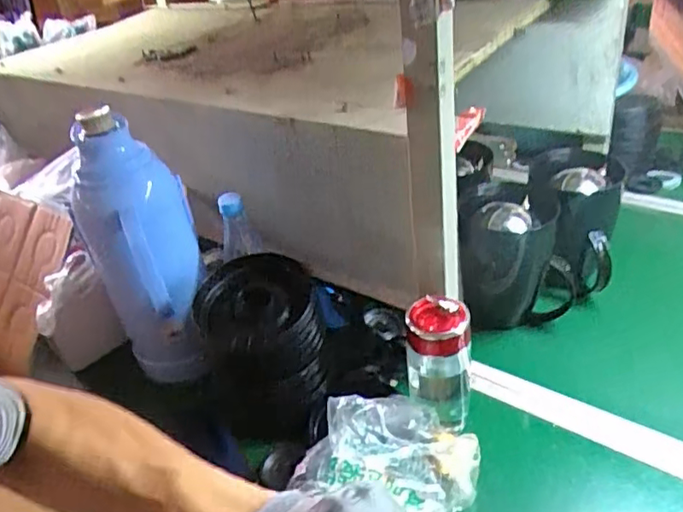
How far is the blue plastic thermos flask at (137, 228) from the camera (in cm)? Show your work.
Opposite edges: (102, 105), (181, 382)
Actual span ≈ 36.1 cm
Apparent span = √((181 − 102)² + (382 − 105)²) = 288 px
Focal length ≈ 580 px
Distance from the camera = focal length × actual span ÷ apparent span = 580 × 36.1 ÷ 288 = 72.7 cm
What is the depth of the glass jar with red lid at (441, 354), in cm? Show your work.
Opposite edges: (441, 296), (444, 426)
Actual span ≈ 14.6 cm
Apparent span = √((444 − 441)² + (426 − 296)²) = 130 px
Distance from the camera = focal length × actual span ÷ apparent span = 580 × 14.6 ÷ 130 = 65.1 cm
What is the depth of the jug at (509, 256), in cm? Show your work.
Opposite edges: (513, 182), (513, 328)
Actual span ≈ 21.4 cm
Apparent span = 328 − 182 = 146 px
Distance from the camera = focal length × actual span ÷ apparent span = 580 × 21.4 ÷ 146 = 85.0 cm
